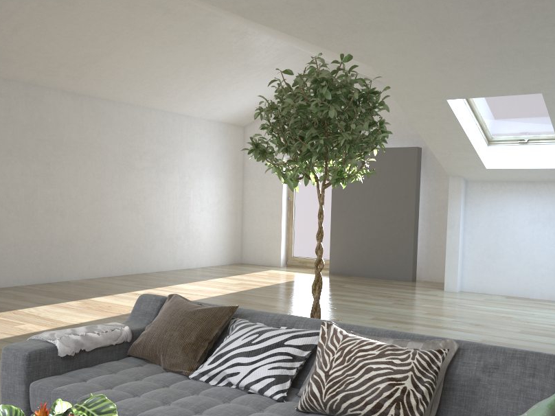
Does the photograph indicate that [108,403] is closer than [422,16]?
Yes

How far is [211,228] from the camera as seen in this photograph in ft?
38.5

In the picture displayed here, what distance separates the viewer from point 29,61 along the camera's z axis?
8.11 meters

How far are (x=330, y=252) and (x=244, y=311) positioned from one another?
7.94 meters

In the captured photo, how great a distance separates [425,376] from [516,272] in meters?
7.02

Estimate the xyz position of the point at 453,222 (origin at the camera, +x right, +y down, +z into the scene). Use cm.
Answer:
(261, 22, 893)

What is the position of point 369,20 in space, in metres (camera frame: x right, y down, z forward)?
(0.91, -1.82, 6.06)

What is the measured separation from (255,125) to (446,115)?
5.57 meters

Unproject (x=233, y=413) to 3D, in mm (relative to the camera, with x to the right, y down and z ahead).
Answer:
(-172, 799, 2330)

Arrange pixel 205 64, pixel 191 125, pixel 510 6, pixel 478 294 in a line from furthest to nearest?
1. pixel 191 125
2. pixel 205 64
3. pixel 478 294
4. pixel 510 6

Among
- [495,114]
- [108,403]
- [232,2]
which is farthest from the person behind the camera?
[495,114]

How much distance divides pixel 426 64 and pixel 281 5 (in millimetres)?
1629

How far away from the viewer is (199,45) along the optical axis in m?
8.89

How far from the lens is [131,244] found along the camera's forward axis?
10.1 metres

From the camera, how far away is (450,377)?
7.79 feet

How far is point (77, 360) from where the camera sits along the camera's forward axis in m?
2.95

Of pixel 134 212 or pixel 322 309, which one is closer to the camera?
pixel 322 309

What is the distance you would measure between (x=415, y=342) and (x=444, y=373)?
0.17m

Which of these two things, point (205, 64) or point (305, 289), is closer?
point (305, 289)

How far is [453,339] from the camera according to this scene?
2.48 meters

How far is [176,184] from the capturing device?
11.0 m

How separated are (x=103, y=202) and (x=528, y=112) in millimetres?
6316

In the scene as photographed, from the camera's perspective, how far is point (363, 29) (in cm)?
621
